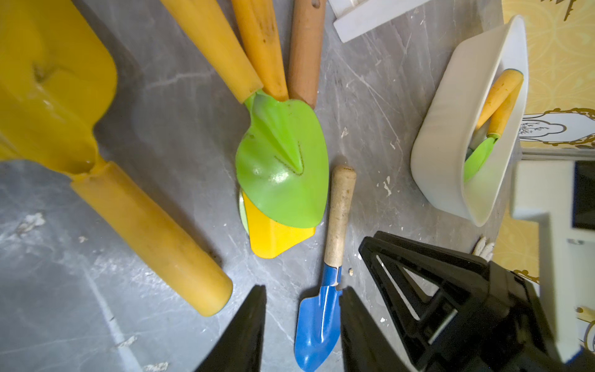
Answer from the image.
As seen from the wrist camera, should the wooden handle at 344,173 be pushed left or right so that it lines up with the gripper?

left

To move the green blade at 282,155 onto the spot where the wooden handle at 344,173 is, which way and how far in camera left/right, up/down and forward/back?

2.0 inches right; 0.4 inches down; 2.1 inches forward

